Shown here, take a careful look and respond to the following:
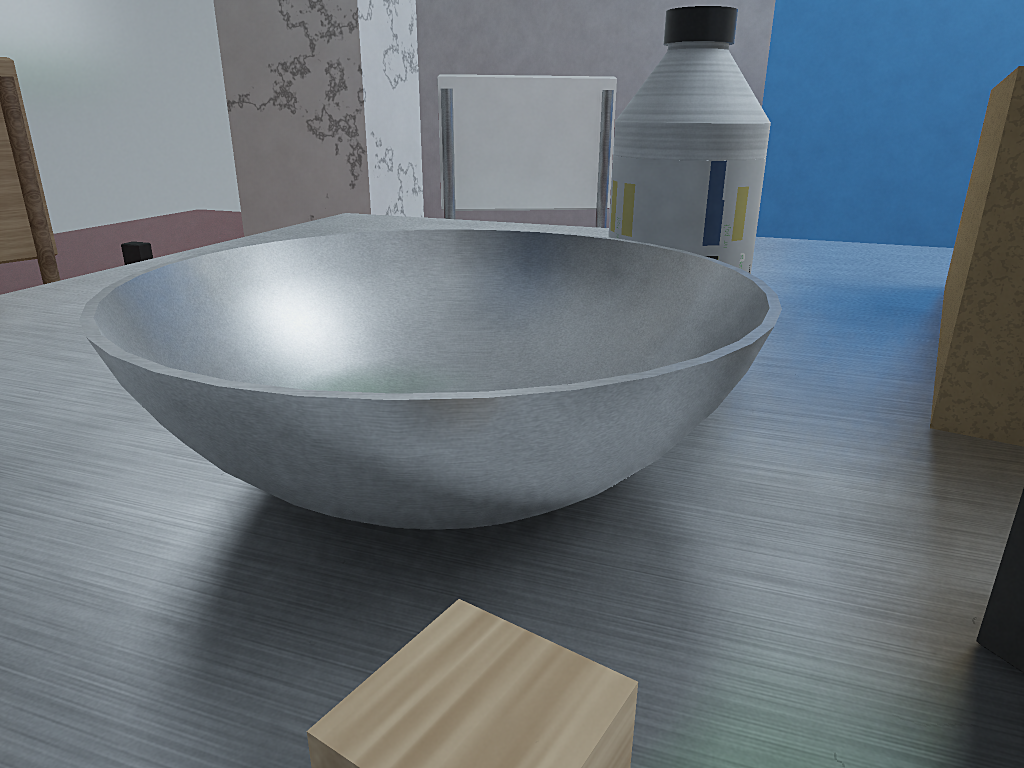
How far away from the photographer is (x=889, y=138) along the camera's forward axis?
174.1 cm

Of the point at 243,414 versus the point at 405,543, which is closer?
the point at 243,414

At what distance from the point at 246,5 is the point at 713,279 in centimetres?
140.4

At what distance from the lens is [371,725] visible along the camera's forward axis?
91 mm

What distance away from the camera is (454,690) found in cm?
9.7

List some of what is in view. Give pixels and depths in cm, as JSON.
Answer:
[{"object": "bottle", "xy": [692, 146], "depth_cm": 28.9}]

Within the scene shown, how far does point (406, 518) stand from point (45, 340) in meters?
0.280

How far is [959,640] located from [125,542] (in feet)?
0.662

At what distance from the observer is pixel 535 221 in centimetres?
374.7

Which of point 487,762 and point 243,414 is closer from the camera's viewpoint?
point 487,762

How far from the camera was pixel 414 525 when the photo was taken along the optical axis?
165 mm

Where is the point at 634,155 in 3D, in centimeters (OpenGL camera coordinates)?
(5.3, 9.9, -30.4)

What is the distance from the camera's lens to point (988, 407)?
24.3 centimetres

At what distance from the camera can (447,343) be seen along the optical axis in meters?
0.287

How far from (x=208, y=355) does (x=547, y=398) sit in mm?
145

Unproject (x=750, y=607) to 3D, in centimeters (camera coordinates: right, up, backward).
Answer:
(5.5, -5.2, -16.1)

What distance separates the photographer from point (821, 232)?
6.115 feet

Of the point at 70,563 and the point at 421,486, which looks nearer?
the point at 421,486
